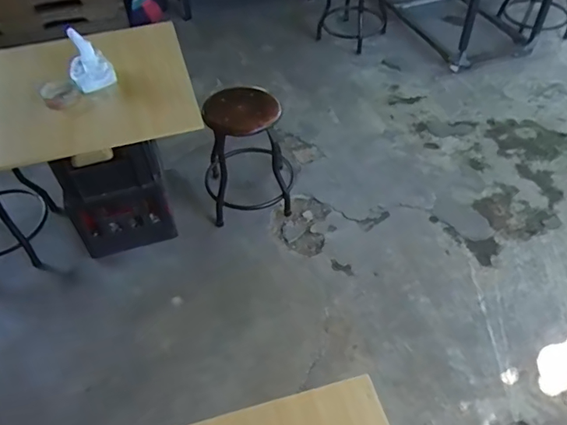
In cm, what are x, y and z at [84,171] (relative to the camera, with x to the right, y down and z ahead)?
(-55.8, -11.5, 133.1)

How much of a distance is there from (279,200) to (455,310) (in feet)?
2.155

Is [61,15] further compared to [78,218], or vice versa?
[61,15]

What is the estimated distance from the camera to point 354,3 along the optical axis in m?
2.468

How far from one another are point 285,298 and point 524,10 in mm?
2061

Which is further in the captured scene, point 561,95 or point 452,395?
point 561,95

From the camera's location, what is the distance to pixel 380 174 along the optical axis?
1671mm

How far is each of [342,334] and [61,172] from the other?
896 mm

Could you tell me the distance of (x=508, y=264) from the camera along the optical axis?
1495 millimetres

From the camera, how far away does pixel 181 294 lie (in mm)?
1473

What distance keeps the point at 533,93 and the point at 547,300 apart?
3.450 feet

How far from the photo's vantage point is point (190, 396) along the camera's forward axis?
1.221 metres

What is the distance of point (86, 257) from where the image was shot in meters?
1.513

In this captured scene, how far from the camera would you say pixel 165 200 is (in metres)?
1.484

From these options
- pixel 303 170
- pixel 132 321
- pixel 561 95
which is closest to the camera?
pixel 132 321

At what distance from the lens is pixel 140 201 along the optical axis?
1455 mm

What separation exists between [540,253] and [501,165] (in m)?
0.407

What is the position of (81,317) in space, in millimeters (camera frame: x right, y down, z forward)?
(-595, 308, 1396)

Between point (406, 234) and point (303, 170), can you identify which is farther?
point (303, 170)

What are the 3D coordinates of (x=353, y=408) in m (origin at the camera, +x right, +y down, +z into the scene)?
(0.108, 0.299, 0.725)

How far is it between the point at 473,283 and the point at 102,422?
43.85 inches

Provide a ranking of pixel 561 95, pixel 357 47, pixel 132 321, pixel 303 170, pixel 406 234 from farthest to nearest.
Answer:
pixel 357 47 → pixel 561 95 → pixel 303 170 → pixel 406 234 → pixel 132 321

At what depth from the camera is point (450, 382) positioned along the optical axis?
1249 mm
